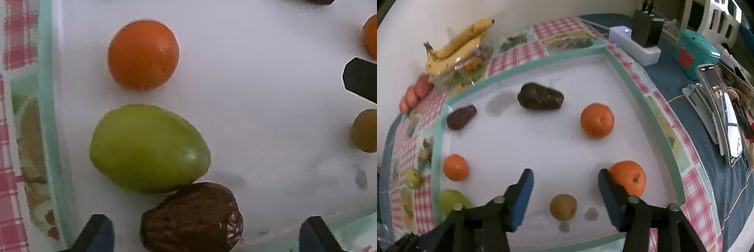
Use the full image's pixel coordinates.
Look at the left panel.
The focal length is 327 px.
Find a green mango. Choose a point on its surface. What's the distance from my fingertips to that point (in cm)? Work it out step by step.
Where the fingertips would meet: pixel (203, 217), depth ≈ 13.1 cm
Green mango: pixel (149, 156), depth ≈ 12.8 cm
Forward = object depth - fingertip depth = 12.8 - 13.1 = -0.3 cm
Right of the fingertips ≈ -2.1 cm
Down from the fingertips ≈ -2.5 cm
Straight-line distance = √(forward² + right² + down²) = √((-0.3)² + (-2.1)² + (-2.5)²) = 3.3 cm
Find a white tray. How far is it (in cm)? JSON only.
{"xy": [283, 99], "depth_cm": 19.2}
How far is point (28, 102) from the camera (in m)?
0.16
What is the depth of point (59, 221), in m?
0.11
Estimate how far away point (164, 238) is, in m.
0.13
